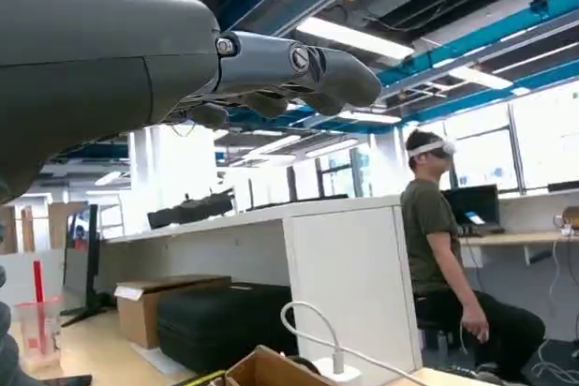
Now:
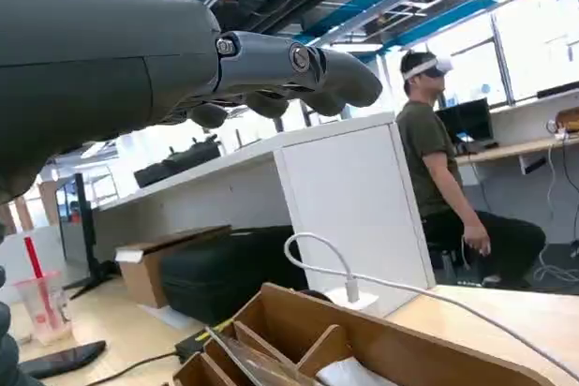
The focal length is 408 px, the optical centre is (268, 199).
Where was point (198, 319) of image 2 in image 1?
[186, 367]
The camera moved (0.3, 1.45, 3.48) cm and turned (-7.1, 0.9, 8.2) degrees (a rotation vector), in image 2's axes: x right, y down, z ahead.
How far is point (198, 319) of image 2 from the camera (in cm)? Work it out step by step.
Same point in image 1: (186, 367)
Lens distortion: small
Without the rotation = (186, 367) rotated by (7.1, -0.9, -8.2) degrees = (203, 321)
Shift in x = 203 − 198 = 5 px, too small to triangulate
Depth by eye ≈ 66.5 cm
